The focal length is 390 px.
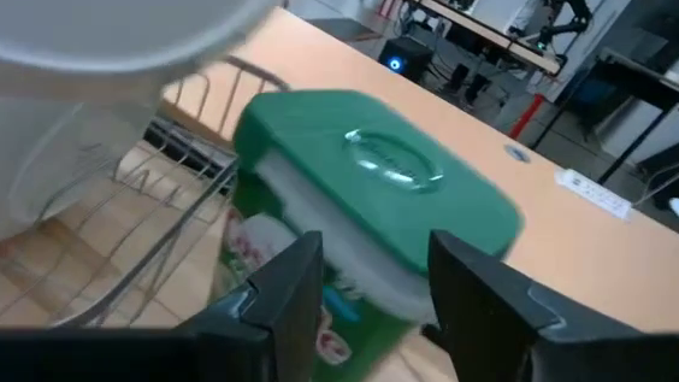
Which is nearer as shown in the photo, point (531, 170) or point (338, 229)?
point (338, 229)

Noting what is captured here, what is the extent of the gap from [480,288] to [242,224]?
0.20 m

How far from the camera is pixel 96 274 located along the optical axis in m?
0.32

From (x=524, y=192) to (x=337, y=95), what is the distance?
0.65 meters

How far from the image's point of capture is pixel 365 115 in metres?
0.27

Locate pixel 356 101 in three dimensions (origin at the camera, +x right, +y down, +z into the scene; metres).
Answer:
(0.013, -0.064, 0.282)

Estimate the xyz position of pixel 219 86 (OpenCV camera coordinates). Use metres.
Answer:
(-0.203, -0.177, 0.663)

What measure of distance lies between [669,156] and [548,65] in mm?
1424

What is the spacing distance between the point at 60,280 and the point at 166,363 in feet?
1.14

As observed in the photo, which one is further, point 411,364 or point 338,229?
point 411,364

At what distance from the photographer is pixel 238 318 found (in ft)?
0.20

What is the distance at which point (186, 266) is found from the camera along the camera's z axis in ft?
1.17

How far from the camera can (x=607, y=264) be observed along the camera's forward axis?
67.8cm

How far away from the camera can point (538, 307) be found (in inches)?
2.49

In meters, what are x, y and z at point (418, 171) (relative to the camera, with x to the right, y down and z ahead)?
(0.047, -0.012, 0.236)

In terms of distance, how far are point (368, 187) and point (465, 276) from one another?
124 mm

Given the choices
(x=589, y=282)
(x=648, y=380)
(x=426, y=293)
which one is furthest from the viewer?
(x=589, y=282)

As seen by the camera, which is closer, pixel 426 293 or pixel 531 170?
pixel 426 293

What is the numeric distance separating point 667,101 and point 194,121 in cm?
215.6

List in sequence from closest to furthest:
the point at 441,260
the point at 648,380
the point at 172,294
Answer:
1. the point at 648,380
2. the point at 441,260
3. the point at 172,294

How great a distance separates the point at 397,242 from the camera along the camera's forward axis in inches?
6.93

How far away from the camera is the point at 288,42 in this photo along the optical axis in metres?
1.01

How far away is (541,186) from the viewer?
855 mm
